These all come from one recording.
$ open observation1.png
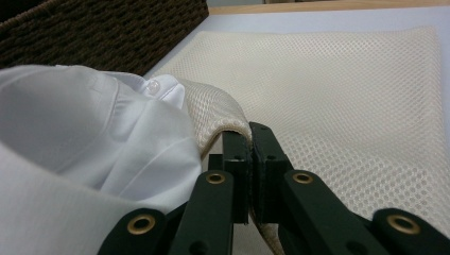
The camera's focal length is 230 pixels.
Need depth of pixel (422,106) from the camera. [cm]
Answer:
From the lens, pixel (422,106) is about 19 centimeters away.
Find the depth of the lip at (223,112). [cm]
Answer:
The lip at (223,112) appears at a camera distance of 12 centimeters.
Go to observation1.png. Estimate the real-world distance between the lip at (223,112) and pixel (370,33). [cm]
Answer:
The Euclidean distance from the lip at (223,112) to pixel (370,33) measures 23 centimeters.
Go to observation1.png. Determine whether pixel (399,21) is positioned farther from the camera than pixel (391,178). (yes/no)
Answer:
Yes.
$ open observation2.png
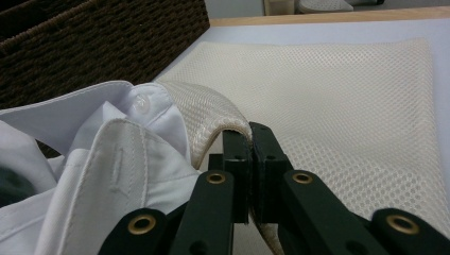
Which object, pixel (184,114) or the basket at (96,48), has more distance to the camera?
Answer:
In this photo, of pixel (184,114) and the basket at (96,48), the more distant one is the basket at (96,48).
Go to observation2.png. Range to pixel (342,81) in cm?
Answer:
Pixel (342,81) has a depth from the camera of 24 centimeters.
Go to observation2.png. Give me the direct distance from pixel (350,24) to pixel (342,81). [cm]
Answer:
The real-world distance between pixel (350,24) and pixel (342,81) is approximately 15 centimeters.
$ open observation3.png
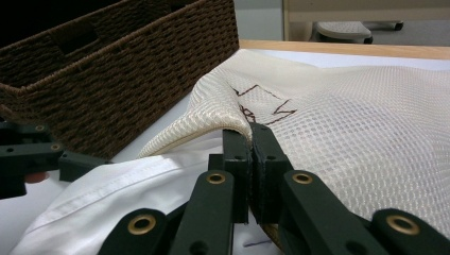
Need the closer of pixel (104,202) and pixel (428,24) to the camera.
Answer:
Weighing pixel (104,202) against pixel (428,24) for camera distance, the nearer is pixel (104,202).
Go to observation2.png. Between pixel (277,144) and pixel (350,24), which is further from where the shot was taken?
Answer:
When pixel (350,24) and pixel (277,144) are compared by camera distance, the farther is pixel (350,24).
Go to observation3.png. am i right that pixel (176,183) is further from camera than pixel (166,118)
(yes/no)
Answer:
No.
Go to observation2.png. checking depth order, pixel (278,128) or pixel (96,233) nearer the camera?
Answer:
Of pixel (278,128) and pixel (96,233), nearest the camera position is pixel (96,233).
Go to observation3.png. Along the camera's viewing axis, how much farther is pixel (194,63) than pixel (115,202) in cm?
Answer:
With pixel (115,202) set to zero depth, pixel (194,63) sits at 27 centimeters.
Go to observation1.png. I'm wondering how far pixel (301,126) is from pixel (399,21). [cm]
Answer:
The segment joining pixel (399,21) and pixel (301,126) has a length of 22 centimeters.
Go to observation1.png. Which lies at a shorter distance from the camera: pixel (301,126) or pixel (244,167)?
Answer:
Of pixel (301,126) and pixel (244,167), the one in front from the camera's view is pixel (244,167).
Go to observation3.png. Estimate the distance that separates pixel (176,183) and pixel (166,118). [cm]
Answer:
The direct distance between pixel (176,183) and pixel (166,118) works out to 23 centimeters.
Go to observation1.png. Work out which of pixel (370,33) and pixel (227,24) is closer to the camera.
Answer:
Comparing pixel (370,33) with pixel (227,24), the nearer to the camera is pixel (370,33).
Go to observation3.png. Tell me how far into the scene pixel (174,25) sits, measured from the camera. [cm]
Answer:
From the lens, pixel (174,25) is about 33 centimeters away.
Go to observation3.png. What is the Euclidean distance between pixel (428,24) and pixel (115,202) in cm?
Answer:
Pixel (115,202) lies at a distance from pixel (428,24) of about 218 centimeters.
